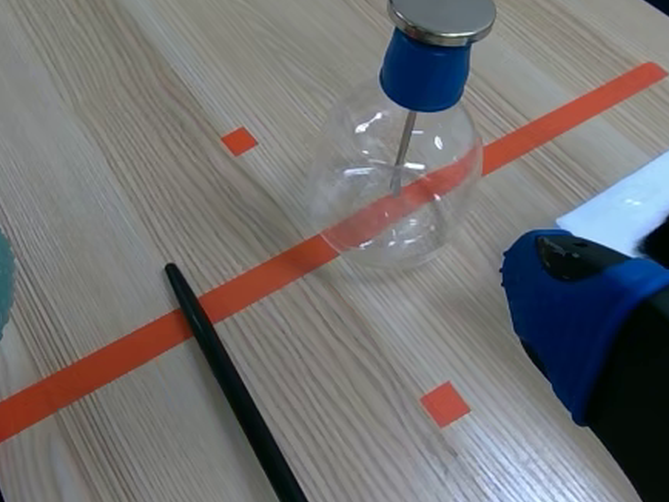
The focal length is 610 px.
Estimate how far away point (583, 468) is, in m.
0.305
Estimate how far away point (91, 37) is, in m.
0.469
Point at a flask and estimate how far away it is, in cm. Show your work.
Position in the image: (393, 174)
Endpoints: (346, 96), (482, 147)
Apparent size = √((482 − 346)² + (147 − 96)²) = 145 px
Physical size ≈ 7.7 cm
Distance = focal length × physical size / apparent size = 610 × 7.7 / 145 = 32.4 cm
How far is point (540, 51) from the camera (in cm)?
48.6
